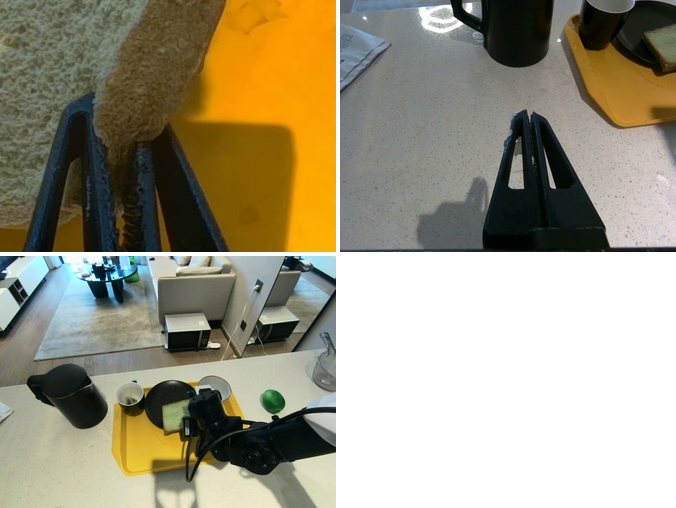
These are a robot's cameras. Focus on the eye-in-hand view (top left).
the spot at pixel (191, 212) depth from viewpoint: 10.1cm
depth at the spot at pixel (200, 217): 9.9cm
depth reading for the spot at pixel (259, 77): 19.5cm
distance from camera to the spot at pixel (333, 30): 20.1cm
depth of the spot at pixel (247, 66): 19.4cm
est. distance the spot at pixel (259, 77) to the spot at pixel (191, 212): 10.2cm
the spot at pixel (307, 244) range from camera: 19.5cm
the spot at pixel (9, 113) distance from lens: 12.9cm
